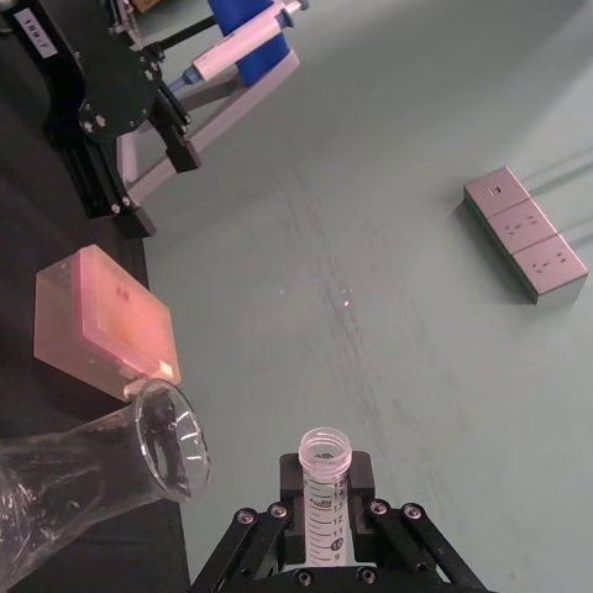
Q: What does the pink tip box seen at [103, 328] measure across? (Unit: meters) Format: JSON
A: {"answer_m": 0.118}
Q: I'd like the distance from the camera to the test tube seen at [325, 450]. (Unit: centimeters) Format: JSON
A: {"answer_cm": 15.4}
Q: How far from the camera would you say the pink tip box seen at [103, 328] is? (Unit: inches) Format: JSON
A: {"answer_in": 13.7}
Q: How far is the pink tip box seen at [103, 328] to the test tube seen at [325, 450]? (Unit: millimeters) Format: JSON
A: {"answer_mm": 248}
